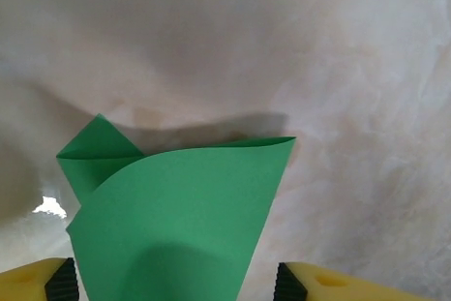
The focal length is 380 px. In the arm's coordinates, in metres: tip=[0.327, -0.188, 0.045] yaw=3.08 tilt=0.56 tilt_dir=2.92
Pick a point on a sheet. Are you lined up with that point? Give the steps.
Sheet: at (170, 233)
Where the gripper would land: (128, 213)
Gap right in the picture ≈ 0.014 m
Gap up in the picture ≈ -0.014 m
Picture right, in the arm's axes = (cos(yaw), sin(yaw)) = (cos(3.08), sin(3.08)) = (-0.998, 0.062)
Picture up, in the arm's axes = (-sin(yaw), cos(yaw)) = (-0.062, -0.998)
Move = gap right × picture right + gap up × picture up = 0.014 × (-0.998, 0.062) + (-0.014) × (-0.062, -0.998) = (-0.013, 0.015) m
Goal = tip + move = (0.327, -0.188) + (-0.013, 0.015) = (0.314, -0.173) m
Distance to move = √((-0.013)² + 0.015²) = 0.01985 m
Lined up (within 0.02 m)? 0.01985 < 0.02, so yes
